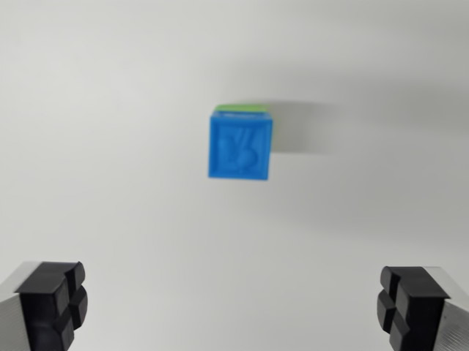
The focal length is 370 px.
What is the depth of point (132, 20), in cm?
39.3
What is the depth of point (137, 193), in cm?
44.6
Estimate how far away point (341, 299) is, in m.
0.484
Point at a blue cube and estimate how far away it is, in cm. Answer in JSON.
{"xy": [239, 128], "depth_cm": 31.6}
